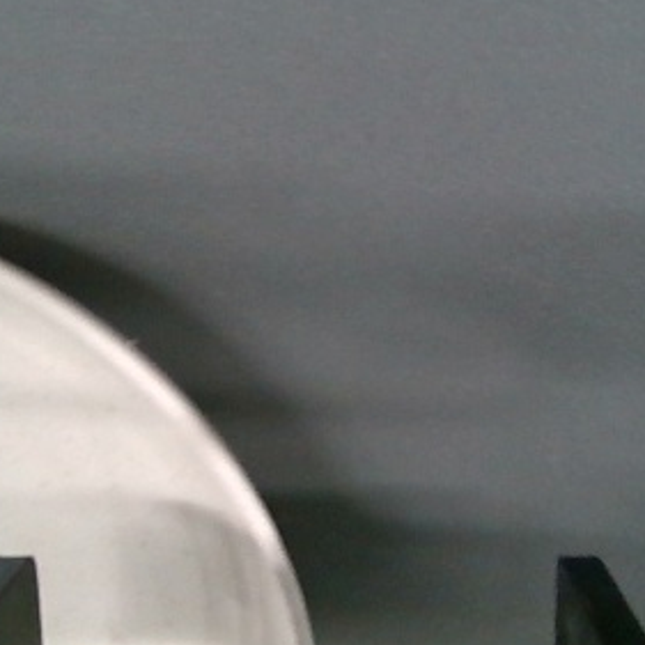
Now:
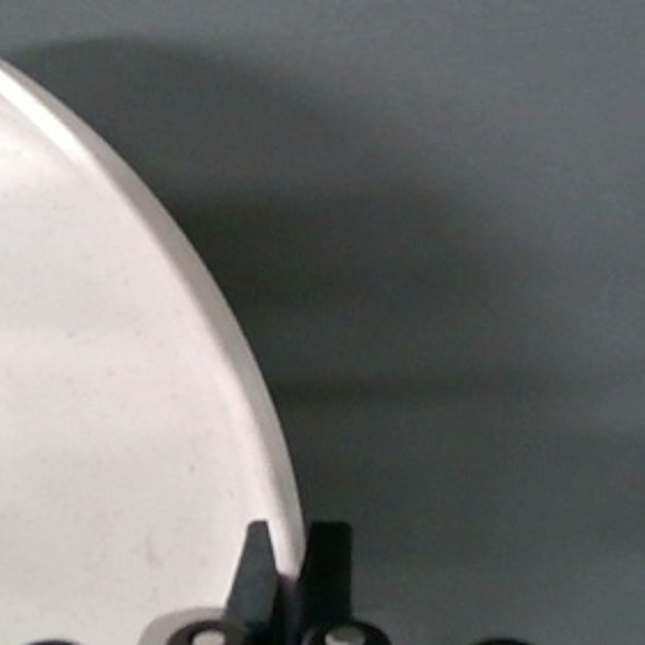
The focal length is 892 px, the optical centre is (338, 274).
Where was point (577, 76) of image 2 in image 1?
[540, 332]
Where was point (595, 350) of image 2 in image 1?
[509, 607]
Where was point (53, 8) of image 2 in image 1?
out of view
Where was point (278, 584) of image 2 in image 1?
on the gripper
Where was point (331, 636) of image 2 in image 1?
on the gripper
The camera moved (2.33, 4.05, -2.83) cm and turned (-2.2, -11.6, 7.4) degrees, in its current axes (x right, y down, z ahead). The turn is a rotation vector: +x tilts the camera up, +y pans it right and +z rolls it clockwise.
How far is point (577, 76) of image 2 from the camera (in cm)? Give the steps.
In image 1: (540, 332)
Lens distortion: small
Corrected for the turn = (540, 332) rotated by (2.2, 11.6, -7.4) degrees = (745, 260)
Shift in y = 260 − 76 = 184 px
Pixels from centre = 260 − 274 = -14 px
Depth = (focal length × move down − pixels from centre × move ahead) ÷ shift = (892 × 4.05 − (-14) × (-2.83)) ÷ 184 = (3612.6 − 39.62) ÷ 184 = 3572.98 ÷ 184 = 19.4 cm
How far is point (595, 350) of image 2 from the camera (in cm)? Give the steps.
In image 1: (509, 607)
Lens distortion: small
Corrected for the turn = (509, 607) rotated by (2.2, 11.6, -7.4) degrees = (745, 551)
Shift in y = 551 − 350 = 201 px
Pixels from centre = 551 − 274 = 277 px
Depth = (focal length × move down − pixels from centre × move ahead) ÷ shift = (892 × 4.05 − 277 × (-2.83)) ÷ 201 = (3612.6 − (-783.91)) ÷ 201 = 4396.51 ÷ 201 = 21.9 cm
